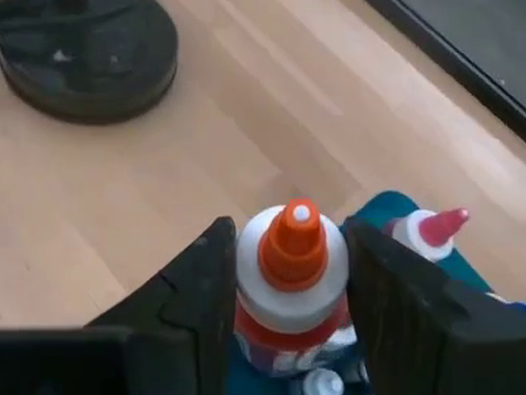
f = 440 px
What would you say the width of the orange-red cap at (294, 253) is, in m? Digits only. 0.015
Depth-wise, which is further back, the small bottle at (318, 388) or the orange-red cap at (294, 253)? small bottle
